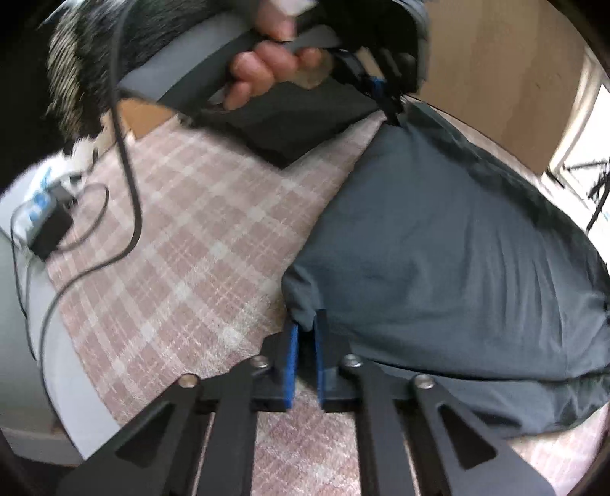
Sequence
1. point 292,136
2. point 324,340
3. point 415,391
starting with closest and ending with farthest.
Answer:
point 415,391 < point 324,340 < point 292,136

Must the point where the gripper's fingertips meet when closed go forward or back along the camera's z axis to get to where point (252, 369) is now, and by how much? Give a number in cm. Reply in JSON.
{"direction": "back", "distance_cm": 5.4}

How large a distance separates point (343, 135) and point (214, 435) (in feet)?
0.911

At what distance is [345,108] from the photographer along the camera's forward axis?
265 mm

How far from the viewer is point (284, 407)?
6.6 cm

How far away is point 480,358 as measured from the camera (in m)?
0.109

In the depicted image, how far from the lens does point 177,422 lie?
0.153 feet

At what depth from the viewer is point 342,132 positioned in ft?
0.800

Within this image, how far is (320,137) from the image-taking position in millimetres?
229

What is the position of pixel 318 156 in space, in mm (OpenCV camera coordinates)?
(13, -99, 221)

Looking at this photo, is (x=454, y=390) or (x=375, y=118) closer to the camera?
(x=454, y=390)

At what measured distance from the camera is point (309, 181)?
205 mm

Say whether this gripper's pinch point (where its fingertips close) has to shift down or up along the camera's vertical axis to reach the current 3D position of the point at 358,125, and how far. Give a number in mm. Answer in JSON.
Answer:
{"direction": "up", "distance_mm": 197}

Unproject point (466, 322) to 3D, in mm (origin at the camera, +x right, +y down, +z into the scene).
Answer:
(108, 45, 125)

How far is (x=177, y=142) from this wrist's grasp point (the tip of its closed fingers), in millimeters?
278

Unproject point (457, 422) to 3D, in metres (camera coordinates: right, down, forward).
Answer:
(0.047, 0.051, 0.046)

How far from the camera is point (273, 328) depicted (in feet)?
0.473

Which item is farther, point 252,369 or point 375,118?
point 375,118

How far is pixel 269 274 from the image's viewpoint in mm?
162

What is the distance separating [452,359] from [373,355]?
52mm

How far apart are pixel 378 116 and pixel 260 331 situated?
11.63 inches

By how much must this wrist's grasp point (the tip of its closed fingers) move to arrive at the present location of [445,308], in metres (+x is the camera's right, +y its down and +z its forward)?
(0.090, -0.002, 0.001)

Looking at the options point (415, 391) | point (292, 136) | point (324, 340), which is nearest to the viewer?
point (415, 391)

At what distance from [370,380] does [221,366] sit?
10.2 centimetres

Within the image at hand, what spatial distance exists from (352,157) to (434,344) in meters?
0.187

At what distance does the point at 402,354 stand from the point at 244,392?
9.6cm
